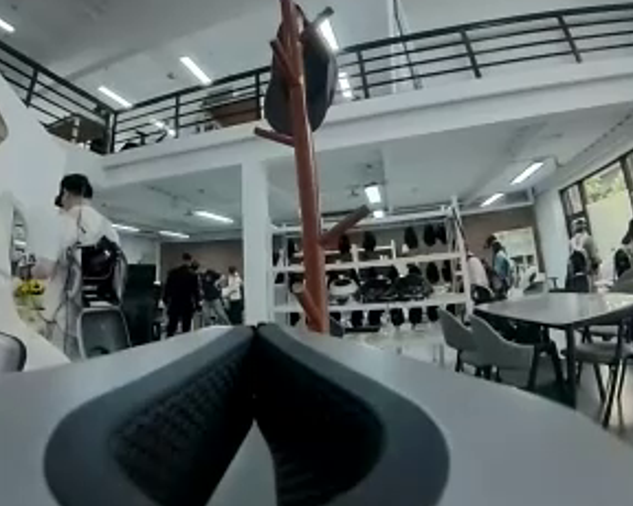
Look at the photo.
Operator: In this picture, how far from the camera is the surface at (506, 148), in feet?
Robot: The camera is 11.7 feet from the surface at (506, 148).
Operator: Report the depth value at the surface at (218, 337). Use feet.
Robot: Roughly 0.3 feet.
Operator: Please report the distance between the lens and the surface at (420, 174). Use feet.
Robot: Looks like 13.7 feet.
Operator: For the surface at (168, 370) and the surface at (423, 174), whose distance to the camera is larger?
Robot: I think the surface at (423, 174).
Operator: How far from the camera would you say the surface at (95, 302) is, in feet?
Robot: Its depth is about 4.7 feet.
